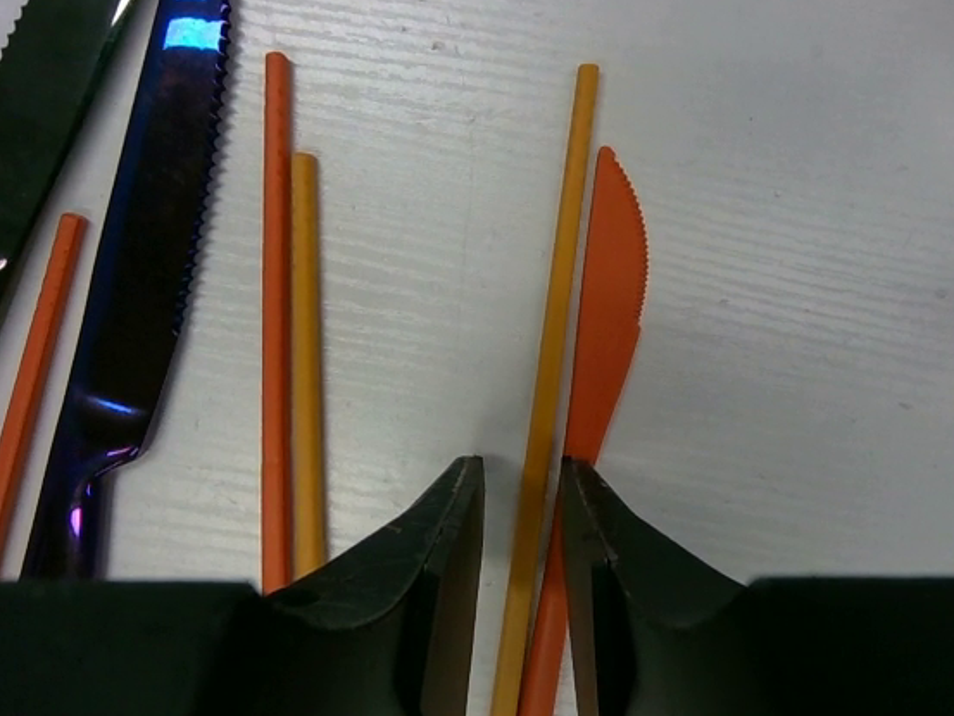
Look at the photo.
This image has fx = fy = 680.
A pointer held at the black knife near column 135, row 311 should indicate the orange serrated knife near column 615, row 270. Which way in the image does it aim horizontally, right or left? -> right
Seen by the camera, which item is not farther left, the orange serrated knife near column 615, row 270 or the black knife near column 135, row 311? -> the orange serrated knife
